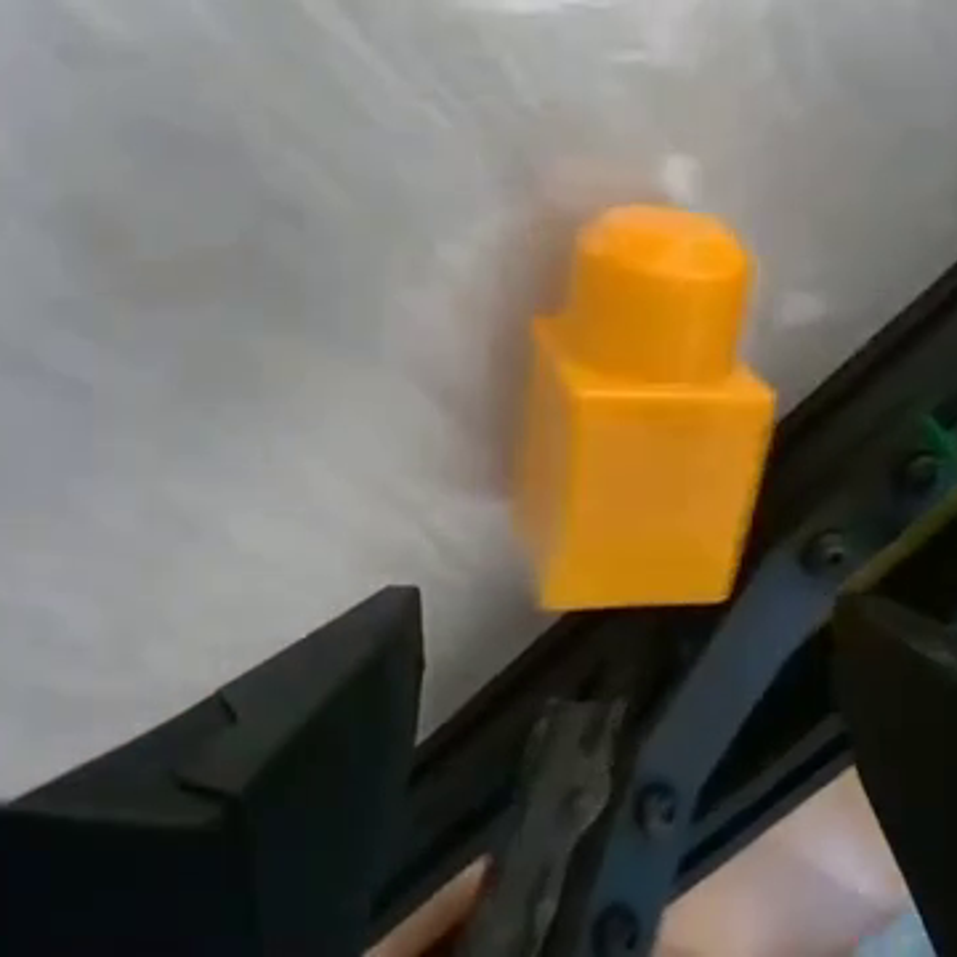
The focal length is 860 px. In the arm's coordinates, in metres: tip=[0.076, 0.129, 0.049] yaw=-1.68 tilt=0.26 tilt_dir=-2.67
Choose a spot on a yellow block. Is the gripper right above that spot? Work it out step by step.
Yellow block: at (647, 400)
Spot straight below the gripper: (599, 498)
Error right in the image ≈ 0.006 m
Error up in the image ≈ 0.016 m
Image right, in the arm's axes = (cos(yaw), sin(yaw)) = (cos(-1.68), sin(-1.68)) = (-0.109, -0.994)
Image up, in the arm's axes = (-sin(yaw), cos(yaw)) = (0.994, -0.109)
Move = error right × image right + error up × image up = 0.006 × (-0.109, -0.994) + 0.016 × (0.994, -0.109) = (0.015, -0.008) m
Goal = tip + move = (0.076, 0.129) + (0.015, -0.008) = (0.091, 0.121) m
Distance to move = √(0.015² + (-0.008)²) = 0.017 m
Lined up (within 0.02 m)? 0.017 < 0.02, so yes
